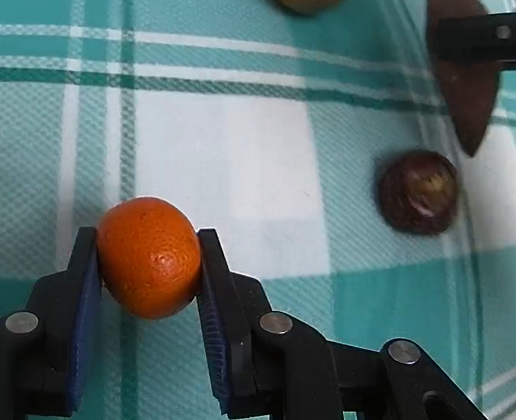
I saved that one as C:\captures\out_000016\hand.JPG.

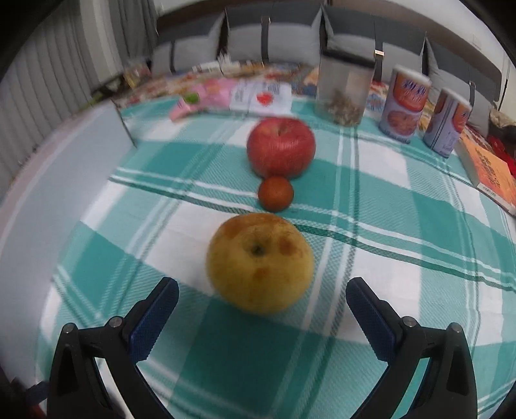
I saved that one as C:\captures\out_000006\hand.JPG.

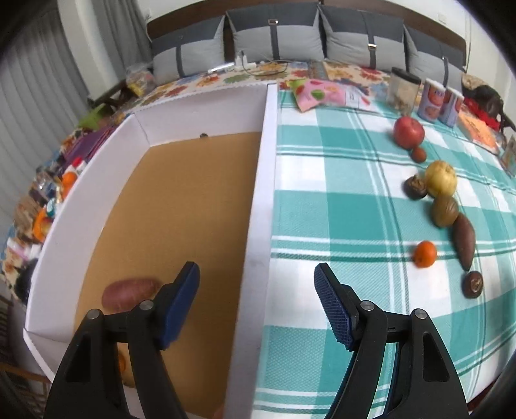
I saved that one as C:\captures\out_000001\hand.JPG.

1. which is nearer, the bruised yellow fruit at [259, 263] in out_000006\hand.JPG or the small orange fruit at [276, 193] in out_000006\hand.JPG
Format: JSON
{"value": "bruised yellow fruit"}
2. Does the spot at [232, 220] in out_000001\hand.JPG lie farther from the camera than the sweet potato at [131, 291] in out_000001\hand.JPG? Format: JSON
{"value": true}
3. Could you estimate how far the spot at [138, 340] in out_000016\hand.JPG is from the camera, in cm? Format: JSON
{"value_cm": 13.8}
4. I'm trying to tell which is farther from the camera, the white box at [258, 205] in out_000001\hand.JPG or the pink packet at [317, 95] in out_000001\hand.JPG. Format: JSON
{"value": "pink packet"}
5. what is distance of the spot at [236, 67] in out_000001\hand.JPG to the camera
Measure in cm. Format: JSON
{"value_cm": 90.0}
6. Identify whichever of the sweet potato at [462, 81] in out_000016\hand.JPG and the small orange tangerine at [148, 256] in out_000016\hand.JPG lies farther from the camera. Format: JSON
{"value": "sweet potato"}
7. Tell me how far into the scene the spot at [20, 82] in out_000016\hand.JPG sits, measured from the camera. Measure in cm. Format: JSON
{"value_cm": 14.0}
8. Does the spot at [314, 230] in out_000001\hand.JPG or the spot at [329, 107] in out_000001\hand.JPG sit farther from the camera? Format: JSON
{"value": "spot at [329, 107] in out_000001\\hand.JPG"}
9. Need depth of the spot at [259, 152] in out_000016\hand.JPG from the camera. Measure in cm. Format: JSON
{"value_cm": 17.3}
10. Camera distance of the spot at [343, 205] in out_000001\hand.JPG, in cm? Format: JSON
{"value_cm": 24.6}
